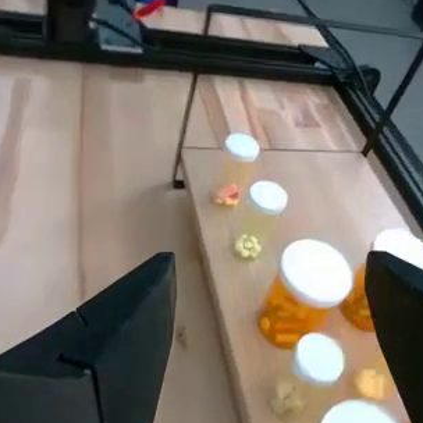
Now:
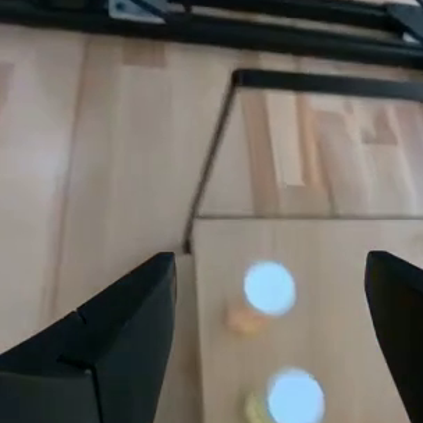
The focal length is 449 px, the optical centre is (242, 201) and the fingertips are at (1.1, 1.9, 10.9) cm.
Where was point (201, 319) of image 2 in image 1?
[196, 204]
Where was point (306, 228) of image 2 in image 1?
[260, 155]
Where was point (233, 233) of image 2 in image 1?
[209, 156]
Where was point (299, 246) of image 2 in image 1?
[257, 164]
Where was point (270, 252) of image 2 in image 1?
[237, 166]
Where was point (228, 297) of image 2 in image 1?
[212, 188]
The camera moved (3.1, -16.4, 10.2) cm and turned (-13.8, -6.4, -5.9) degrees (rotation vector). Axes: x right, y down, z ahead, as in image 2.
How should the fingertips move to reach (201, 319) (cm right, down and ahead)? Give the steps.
Match in image 1: (196, 204)
Lens distortion: small
Corrected for the turn = (196, 204) rotated by (13.8, 6.4, 5.9) degrees = (251, 92)
Disparity in y = 92 − 319 = -227 px
Pixels from centre = 92 − 201 = -109 px
Depth = (focal length × move down − pixels from centre × move ahead) ÷ disparity = (449 × (-16.4) − (-109) × 10.2) ÷ (-227) = (-7363.6 − (-1111.8)) ÷ (-227) = -6251.8 ÷ (-227) = 27.5 cm
Right of the camera = (x − centre x) × depth ÷ focal length = (201 − 242) × 27.5 ÷ 449 = -2.5 cm
Down from the camera = (y − centre y) × depth ÷ focal length = (319 − 201) × 27.5 ÷ 449 = 7.2 cm
Offset = (right, down, depth) − fingertips = (-2.5, 7.2, 27.5) − (1.1, 1.9, 10.9) = (-3.6, 5.3, 16.6) cm
Is that point where the fingertips would close? no
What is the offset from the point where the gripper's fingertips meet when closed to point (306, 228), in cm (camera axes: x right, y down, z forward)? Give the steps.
Match in image 1: (260, 155)
Lens distortion: small
Corrected for the turn = (260, 155) rotated by (13.8, 6.4, 5.9) degrees = (324, 45)
Disparity in y = 45 − 228 = -183 px
Pixels from centre = 45 − 201 = -156 px
Depth = (focal length × move down − pixels from centre × move ahead) ÷ disparity = (449 × (-16.4) − (-156) × 10.2) ÷ (-183) = (-7363.6 − (-1591.2)) ÷ (-183) = -5772.4 ÷ (-183) = 31.5 cm
Right of the camera = (x − centre x) × depth ÷ focal length = (306 − 242) × 31.5 ÷ 449 = 4.5 cm
Down from the camera = (y − centre y) × depth ÷ focal length = (228 − 201) × 31.5 ÷ 449 = 1.9 cm
Offset = (right, down, depth) − fingertips = (4.5, 1.9, 31.5) − (1.1, 1.9, 10.9) = (3.4, 0.0, 20.6) cm
Is that point where the fingertips would close? no
